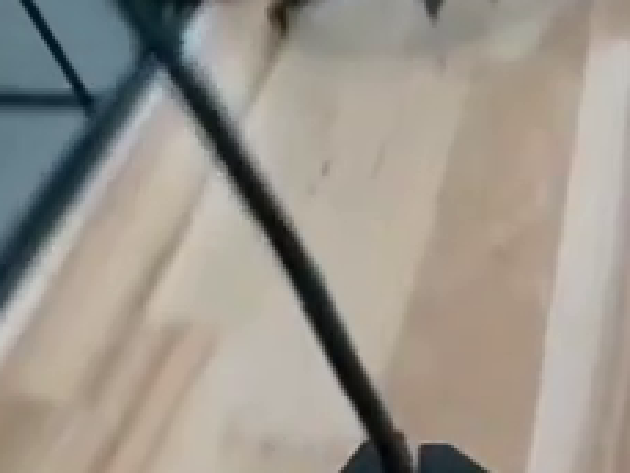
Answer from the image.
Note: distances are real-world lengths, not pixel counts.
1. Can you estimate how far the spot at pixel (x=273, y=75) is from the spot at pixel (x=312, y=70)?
Somewhere around 0.7 inches.
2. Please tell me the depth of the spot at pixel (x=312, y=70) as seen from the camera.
I'd estimate 15.3 inches.
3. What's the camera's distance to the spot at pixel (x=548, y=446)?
9.3 inches or so.
